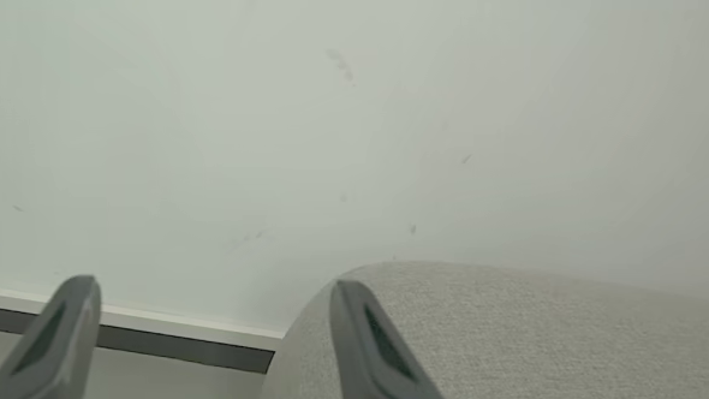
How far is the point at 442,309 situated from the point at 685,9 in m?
0.450

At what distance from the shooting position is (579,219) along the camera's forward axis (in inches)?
29.75

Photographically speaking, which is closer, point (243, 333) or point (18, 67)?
point (18, 67)

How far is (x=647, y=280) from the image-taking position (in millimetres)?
798

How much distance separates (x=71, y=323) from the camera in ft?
0.283

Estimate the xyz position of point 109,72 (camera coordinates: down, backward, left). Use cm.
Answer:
(-14.2, -61.2, 26.6)

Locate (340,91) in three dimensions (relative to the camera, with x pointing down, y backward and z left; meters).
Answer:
(-0.116, -0.657, 0.019)

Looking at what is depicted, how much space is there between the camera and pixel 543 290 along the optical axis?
0.456 metres

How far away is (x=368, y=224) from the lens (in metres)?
0.725

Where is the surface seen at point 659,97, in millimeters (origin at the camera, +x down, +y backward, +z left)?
(-105, -705, -314)

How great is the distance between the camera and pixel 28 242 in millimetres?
677

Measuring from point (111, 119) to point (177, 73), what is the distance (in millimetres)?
94

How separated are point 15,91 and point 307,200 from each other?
0.358 metres

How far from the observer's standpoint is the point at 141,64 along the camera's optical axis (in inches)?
24.18

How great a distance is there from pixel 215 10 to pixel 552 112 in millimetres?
376

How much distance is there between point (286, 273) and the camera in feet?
2.429

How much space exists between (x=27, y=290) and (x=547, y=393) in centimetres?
65.2

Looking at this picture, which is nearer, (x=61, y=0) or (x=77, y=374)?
(x=77, y=374)

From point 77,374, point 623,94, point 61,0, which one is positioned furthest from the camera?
point 623,94

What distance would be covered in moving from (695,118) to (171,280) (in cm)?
62.3

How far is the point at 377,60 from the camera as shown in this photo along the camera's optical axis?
0.648 meters

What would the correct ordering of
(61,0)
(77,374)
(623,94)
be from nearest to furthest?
(77,374), (61,0), (623,94)

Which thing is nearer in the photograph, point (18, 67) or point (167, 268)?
point (18, 67)
